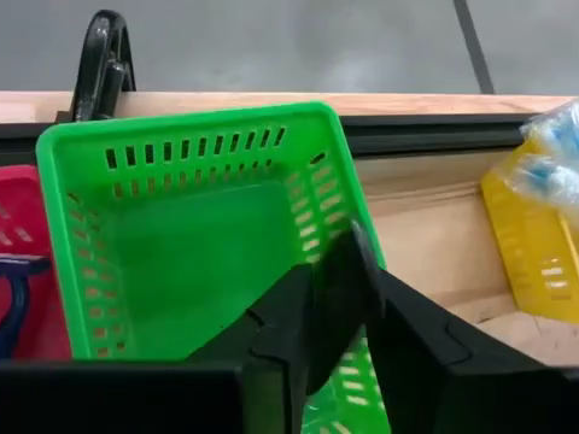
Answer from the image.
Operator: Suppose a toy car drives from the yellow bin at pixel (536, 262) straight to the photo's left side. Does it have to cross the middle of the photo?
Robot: Yes.
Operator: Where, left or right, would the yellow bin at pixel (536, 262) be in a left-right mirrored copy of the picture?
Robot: Left.
